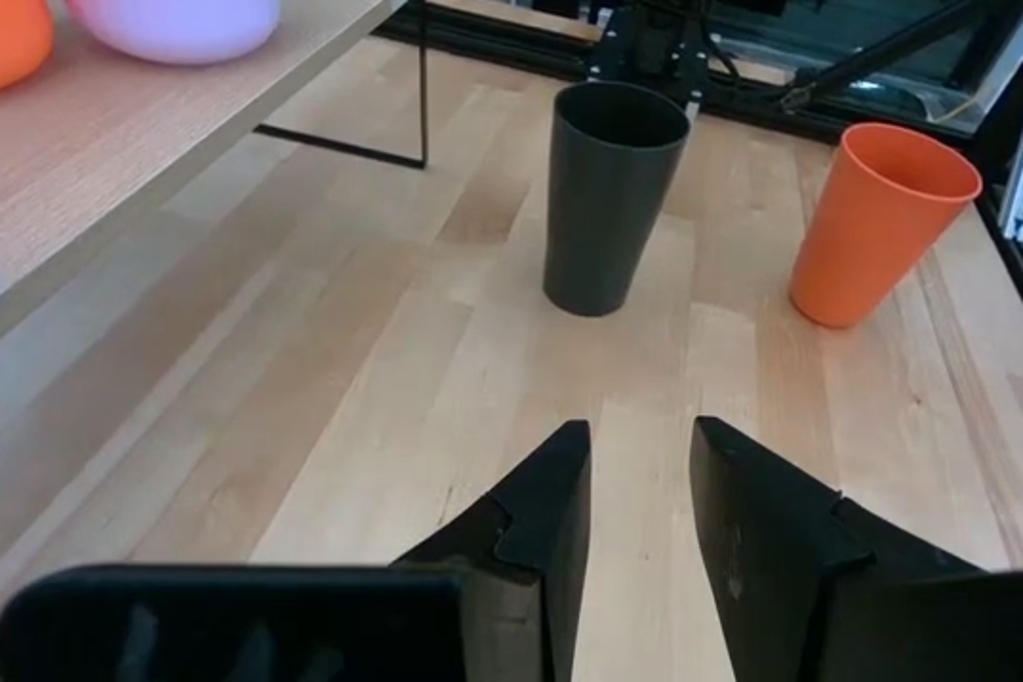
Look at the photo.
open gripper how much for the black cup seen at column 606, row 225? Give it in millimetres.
Just about 66 mm.
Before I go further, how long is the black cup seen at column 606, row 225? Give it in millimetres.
Approximately 141 mm.
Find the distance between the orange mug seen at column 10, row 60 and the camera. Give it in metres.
0.223 m.
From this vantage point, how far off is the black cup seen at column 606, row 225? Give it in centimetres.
Maybe 36.0 cm.
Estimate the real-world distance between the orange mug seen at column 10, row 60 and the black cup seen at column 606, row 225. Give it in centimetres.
Somewhere around 26.4 cm.
